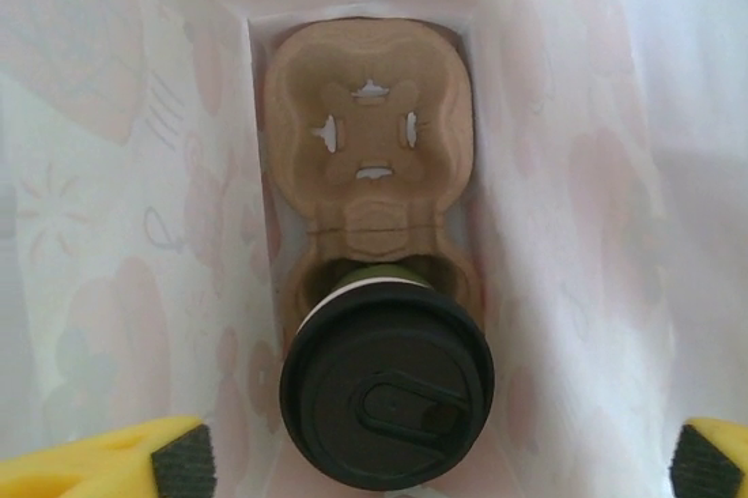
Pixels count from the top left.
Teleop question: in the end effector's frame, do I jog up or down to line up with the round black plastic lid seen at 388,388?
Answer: down
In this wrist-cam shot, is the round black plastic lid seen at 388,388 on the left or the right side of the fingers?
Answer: left
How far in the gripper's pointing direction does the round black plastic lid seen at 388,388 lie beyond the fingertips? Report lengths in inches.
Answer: around 3.5 in
